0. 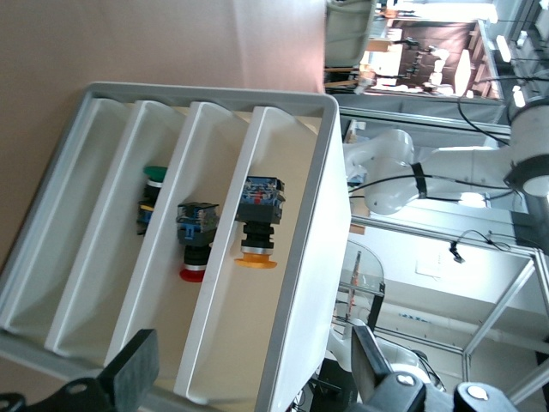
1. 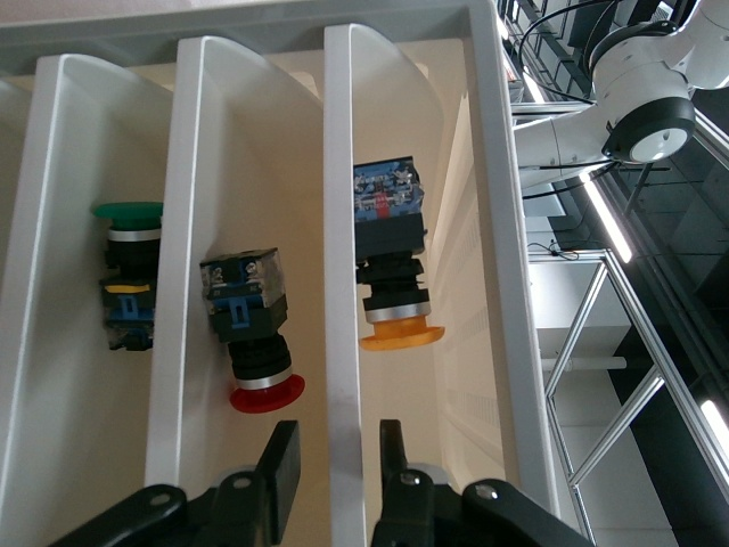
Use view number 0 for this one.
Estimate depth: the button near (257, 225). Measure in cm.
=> 29.0 cm.
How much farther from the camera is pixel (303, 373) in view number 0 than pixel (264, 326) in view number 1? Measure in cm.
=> 12.7 cm.
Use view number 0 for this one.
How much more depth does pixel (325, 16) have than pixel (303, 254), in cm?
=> 106.2 cm.
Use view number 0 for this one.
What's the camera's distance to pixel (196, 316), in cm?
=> 25.8 cm.
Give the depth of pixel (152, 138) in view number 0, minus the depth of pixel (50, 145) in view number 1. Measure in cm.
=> 16.6 cm.
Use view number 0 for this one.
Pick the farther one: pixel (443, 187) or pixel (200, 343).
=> Pixel (443, 187).
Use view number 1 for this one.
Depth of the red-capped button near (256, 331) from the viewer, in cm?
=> 20.3 cm.
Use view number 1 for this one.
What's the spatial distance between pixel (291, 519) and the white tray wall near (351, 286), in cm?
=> 13.4 cm.
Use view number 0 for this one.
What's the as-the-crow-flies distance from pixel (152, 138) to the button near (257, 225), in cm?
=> 16.6 cm.
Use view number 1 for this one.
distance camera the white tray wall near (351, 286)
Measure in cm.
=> 16.5 cm.
